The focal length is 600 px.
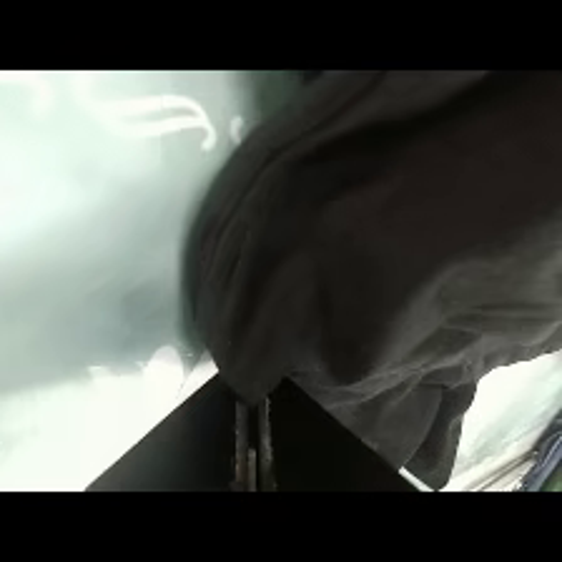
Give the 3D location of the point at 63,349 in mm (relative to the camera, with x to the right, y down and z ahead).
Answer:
(-43, 13, 131)

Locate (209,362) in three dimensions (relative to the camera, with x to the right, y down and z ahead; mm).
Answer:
(-15, 20, 169)

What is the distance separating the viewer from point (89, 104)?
102mm

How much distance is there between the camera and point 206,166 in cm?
12.7

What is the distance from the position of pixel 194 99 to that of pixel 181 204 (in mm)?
23

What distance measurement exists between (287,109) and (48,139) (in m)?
0.05

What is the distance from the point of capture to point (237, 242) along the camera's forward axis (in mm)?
142

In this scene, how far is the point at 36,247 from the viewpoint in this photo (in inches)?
4.41

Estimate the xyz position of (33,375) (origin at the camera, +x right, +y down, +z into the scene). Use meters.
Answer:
(-0.049, 0.018, 0.130)

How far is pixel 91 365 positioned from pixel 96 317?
0.046ft

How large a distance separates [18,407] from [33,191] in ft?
0.17

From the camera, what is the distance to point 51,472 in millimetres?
154

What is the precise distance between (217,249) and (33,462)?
69 millimetres

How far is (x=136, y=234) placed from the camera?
126 millimetres

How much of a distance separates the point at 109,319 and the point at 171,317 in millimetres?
18

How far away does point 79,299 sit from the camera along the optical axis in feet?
0.41

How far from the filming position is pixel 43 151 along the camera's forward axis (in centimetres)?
10.2

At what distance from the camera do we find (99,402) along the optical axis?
5.87 inches
